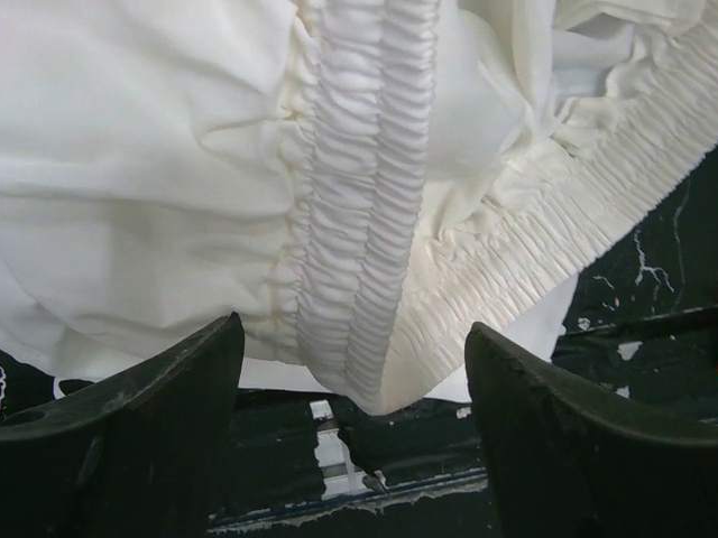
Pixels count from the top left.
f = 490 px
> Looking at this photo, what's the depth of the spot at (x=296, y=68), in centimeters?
~10.8 cm
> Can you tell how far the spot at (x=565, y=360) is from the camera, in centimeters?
~25.3 cm
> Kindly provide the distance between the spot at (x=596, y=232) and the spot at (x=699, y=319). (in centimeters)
~12.4 cm
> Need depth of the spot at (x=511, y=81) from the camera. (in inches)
~6.1 in
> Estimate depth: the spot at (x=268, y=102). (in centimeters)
~10.9 cm
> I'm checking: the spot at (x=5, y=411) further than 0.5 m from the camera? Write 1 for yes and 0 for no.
0
